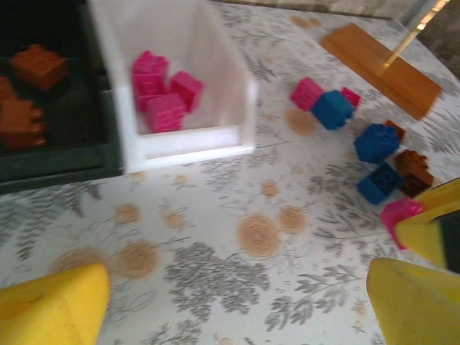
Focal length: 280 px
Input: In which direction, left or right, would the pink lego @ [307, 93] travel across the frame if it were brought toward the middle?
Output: left
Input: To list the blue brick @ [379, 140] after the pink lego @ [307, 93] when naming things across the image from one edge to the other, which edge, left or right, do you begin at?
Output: left
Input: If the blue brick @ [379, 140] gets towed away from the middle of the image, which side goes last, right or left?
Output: left
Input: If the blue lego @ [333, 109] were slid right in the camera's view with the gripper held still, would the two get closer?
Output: no
